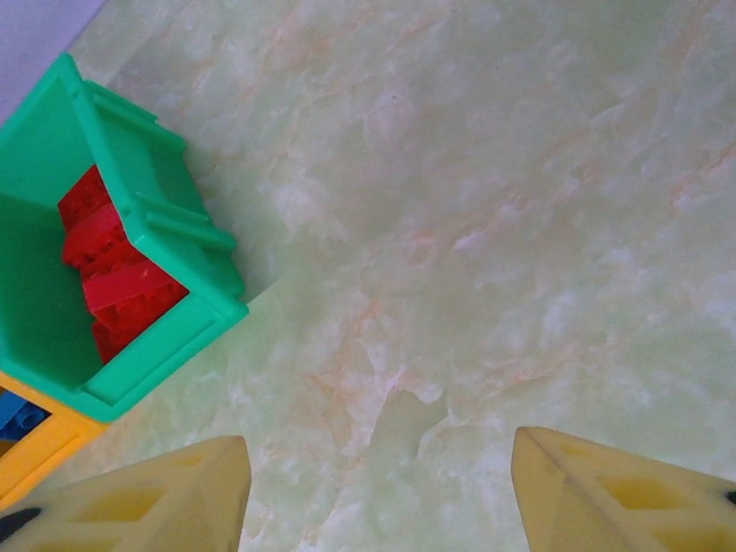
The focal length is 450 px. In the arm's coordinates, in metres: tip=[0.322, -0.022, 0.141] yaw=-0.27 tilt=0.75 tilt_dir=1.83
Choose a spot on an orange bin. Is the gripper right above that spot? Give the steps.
Orange bin: at (29, 459)
Where the gripper would land: (499, 402)
Offset right in the image ≈ -0.282 m
Offset up in the image ≈ -0.034 m
Image right, in the arm's axes = (cos(yaw), sin(yaw)) = (cos(-0.27), sin(-0.27)) = (0.964, -0.267)
Image up, in the arm's axes = (-sin(yaw), cos(yaw)) = (0.267, 0.964)
Move = offset right · image right + offset up · image up = -0.282 · (0.964, -0.267) + (-0.034) · (0.267, 0.964) = (-0.281, 0.043) m
Target = tip + move = (0.322, -0.022) + (-0.281, 0.043) = (0.041, 0.021) m
Length of the move = √((-0.281)² + 0.043²) = 0.284 m
Lined up (within 0.02 m)? 0.284 ≥ 0.02, so no
